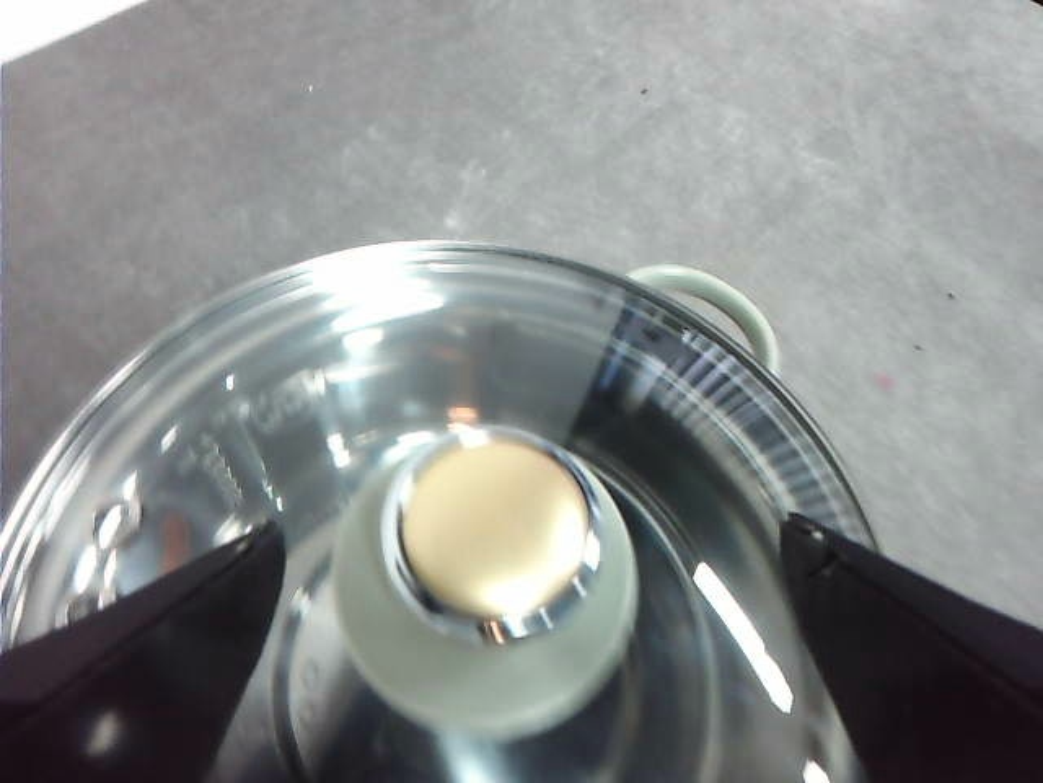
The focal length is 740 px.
How far does the lid @ column 489, row 408 lie from the point of view of this shot? Answer in a sentence.
Answer:
I'd say 0.283 m.
To pick up the knob @ column 489, row 591, how wide is it across? Tell me briefly.
Answer:
Just about 0.069 m.
What is the distance between the camera and the knob @ column 489, row 591? Answer in a sentence.
Answer:
The depth is 0.148 m.
